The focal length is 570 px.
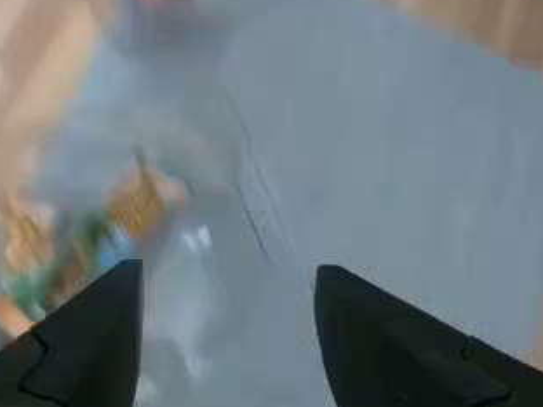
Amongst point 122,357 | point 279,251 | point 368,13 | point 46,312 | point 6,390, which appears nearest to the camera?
point 6,390

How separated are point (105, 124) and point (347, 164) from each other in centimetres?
17.5

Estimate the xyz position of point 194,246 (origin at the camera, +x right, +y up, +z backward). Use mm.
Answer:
(-53, -29, -378)

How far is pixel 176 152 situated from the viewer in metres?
0.387

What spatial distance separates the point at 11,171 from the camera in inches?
13.83

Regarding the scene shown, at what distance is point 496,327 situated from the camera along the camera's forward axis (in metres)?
0.424

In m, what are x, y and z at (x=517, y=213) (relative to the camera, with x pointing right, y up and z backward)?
(0.181, -0.007, -0.450)

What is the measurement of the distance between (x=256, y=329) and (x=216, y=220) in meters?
0.079

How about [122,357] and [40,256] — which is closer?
[122,357]

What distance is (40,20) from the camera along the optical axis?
0.379 meters

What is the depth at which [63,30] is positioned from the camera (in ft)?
1.255

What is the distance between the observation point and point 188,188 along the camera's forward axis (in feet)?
1.261

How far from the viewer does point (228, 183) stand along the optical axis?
1.287ft

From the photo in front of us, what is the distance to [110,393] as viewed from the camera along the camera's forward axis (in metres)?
0.079

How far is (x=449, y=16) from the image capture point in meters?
0.476

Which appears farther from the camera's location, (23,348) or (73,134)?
(73,134)

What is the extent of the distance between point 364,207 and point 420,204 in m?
0.043

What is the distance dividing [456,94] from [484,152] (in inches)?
1.93

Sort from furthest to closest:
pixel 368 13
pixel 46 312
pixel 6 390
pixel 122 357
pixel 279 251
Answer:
pixel 368 13, pixel 279 251, pixel 46 312, pixel 122 357, pixel 6 390

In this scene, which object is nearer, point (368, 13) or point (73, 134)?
point (73, 134)

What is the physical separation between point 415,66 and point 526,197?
0.129m

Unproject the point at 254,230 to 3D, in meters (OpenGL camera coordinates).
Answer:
(-0.013, -0.018, -0.391)

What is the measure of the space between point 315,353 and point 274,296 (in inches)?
1.95
